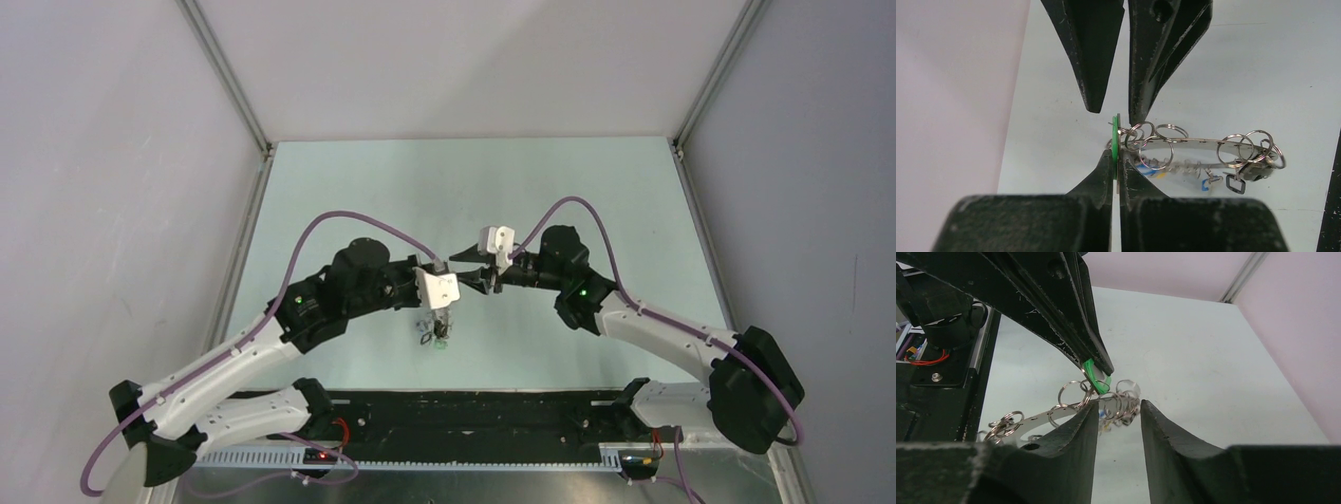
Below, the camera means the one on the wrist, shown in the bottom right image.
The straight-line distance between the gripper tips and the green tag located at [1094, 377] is 1 in.
